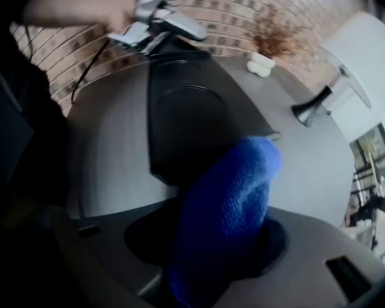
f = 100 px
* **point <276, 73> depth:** 34.7 centimetres
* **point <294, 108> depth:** 22.2 centimetres
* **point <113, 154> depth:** 16.5 centimetres
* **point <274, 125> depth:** 20.1 centimetres
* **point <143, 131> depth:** 18.3 centimetres
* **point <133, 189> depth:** 14.6 centimetres
